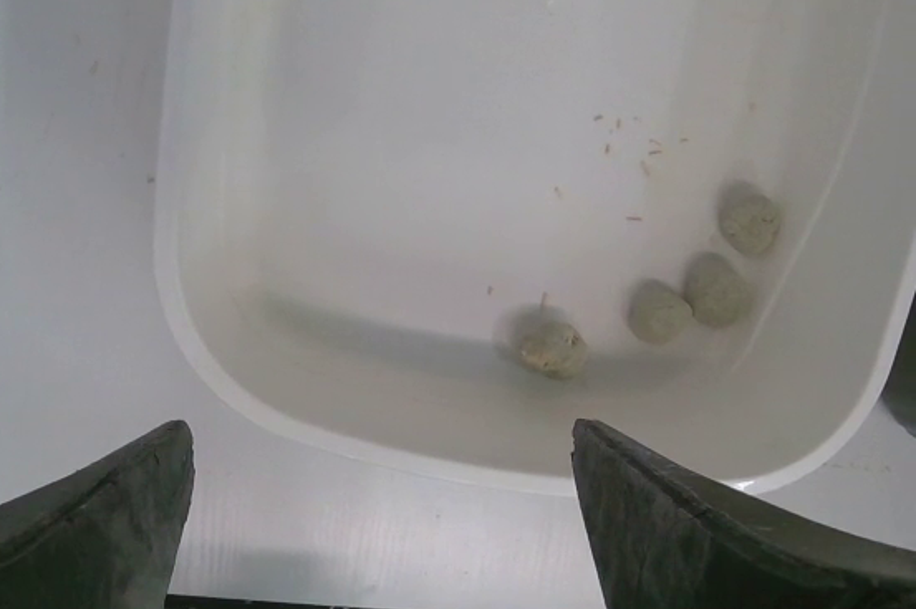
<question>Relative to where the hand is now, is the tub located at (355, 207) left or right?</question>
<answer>left</answer>
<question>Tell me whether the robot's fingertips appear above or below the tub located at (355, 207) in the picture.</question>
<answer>below</answer>
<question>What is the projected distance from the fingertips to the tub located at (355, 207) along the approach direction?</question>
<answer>18.9 centimetres</answer>
